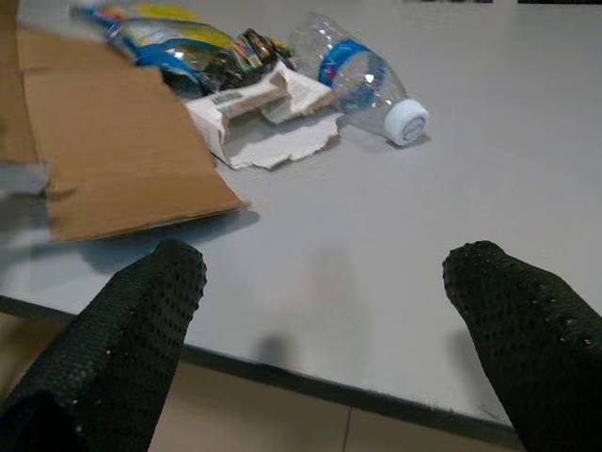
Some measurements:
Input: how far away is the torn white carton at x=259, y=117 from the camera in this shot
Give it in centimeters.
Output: 29.7 cm
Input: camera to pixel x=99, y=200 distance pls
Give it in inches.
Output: 8.5 in
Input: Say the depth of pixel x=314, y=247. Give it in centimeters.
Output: 20.0 cm
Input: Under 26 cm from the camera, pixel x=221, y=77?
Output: no
